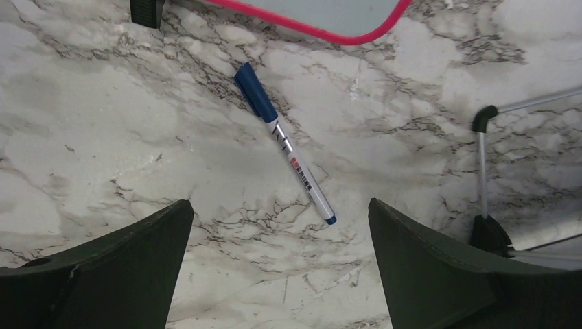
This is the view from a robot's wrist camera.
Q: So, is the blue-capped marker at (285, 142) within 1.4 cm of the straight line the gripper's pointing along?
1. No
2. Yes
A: 1
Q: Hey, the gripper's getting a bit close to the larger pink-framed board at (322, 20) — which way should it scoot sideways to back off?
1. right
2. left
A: 2
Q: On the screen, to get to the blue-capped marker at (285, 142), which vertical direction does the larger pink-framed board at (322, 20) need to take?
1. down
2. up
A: 1
